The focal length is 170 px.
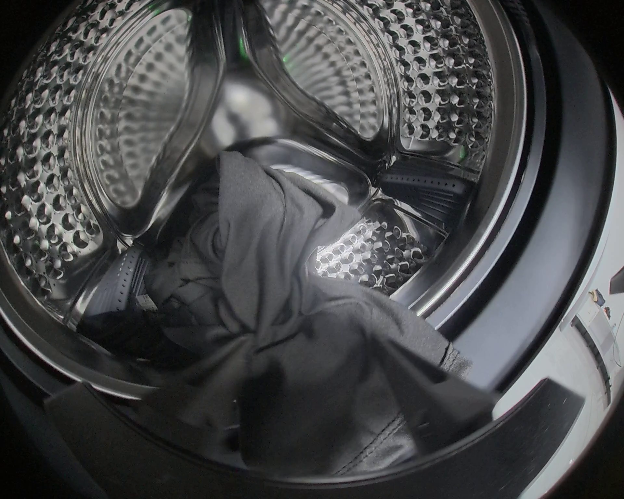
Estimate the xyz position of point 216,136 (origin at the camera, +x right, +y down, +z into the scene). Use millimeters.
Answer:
(-105, -126, 153)

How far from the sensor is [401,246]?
0.783 ft

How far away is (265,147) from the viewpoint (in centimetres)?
18.0

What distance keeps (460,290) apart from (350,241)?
0.721 ft

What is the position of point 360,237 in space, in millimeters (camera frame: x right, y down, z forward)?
(89, -21, 297)

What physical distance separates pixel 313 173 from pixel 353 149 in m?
0.083

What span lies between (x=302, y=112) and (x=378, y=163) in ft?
0.554

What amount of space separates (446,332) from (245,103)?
27.7cm

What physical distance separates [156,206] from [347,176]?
29.0 cm

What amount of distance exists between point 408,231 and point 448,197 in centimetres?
8.5

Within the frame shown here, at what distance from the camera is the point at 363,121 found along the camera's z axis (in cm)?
23.6

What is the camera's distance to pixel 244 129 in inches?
6.31

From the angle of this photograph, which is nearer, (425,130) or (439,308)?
(439,308)

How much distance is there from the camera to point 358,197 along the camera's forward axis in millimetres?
307

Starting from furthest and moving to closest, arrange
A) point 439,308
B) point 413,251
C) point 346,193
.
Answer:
point 346,193 → point 413,251 → point 439,308

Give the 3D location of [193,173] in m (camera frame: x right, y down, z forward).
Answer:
(-0.140, -0.091, 0.167)

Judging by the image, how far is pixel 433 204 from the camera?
0.191 metres

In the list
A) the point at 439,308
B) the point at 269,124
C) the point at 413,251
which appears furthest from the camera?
the point at 413,251

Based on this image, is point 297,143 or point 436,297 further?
point 297,143

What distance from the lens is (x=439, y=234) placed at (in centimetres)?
20.0

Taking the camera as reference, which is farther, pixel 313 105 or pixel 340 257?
pixel 340 257

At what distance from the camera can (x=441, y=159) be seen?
0.188m

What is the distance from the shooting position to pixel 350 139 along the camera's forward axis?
0.236m
